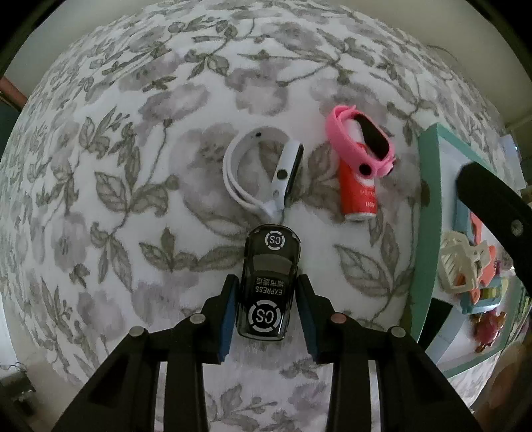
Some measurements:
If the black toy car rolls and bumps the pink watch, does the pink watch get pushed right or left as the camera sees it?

right

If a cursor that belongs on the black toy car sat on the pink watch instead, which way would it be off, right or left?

right

